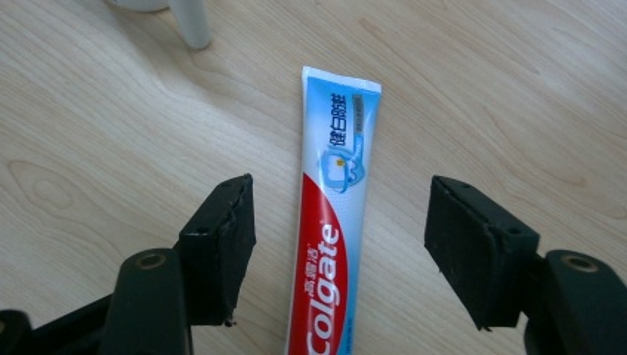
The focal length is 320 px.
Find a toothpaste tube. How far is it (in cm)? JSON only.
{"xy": [342, 98], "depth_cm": 21.8}
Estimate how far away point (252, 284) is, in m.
0.20
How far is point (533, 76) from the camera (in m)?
0.26
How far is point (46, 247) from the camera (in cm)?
18.8
